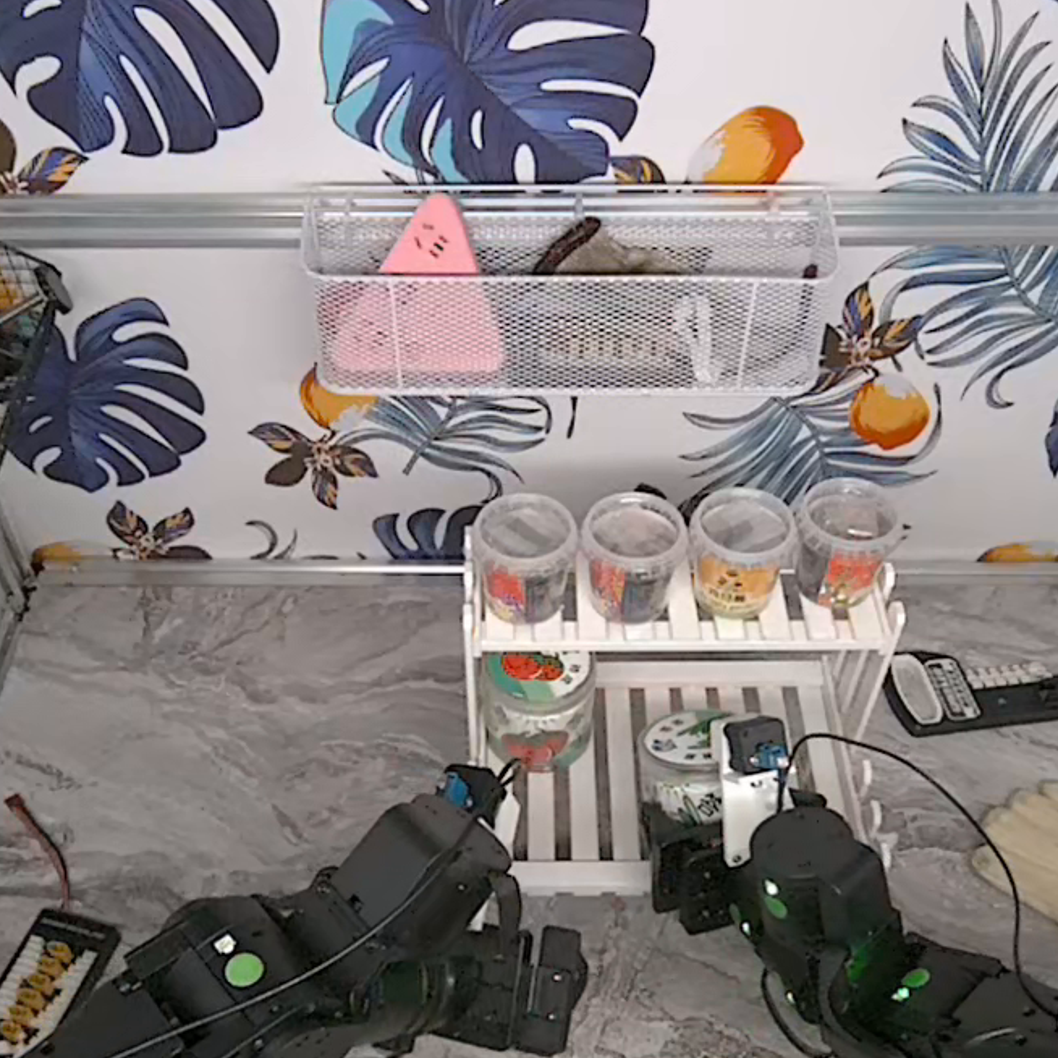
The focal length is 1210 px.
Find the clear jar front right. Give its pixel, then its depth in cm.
(743, 541), 79.2 cm
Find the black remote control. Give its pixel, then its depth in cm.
(924, 691), 113.7 cm
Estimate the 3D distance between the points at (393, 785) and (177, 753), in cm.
20.4
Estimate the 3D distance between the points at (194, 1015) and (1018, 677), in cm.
90.5
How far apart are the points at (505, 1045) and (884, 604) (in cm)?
40.7
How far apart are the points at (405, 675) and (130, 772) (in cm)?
26.6
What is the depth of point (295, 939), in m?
0.555
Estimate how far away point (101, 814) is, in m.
1.056
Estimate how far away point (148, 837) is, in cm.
104.4
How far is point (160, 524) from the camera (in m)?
1.244
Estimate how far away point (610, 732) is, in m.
0.956
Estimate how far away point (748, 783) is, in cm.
73.5
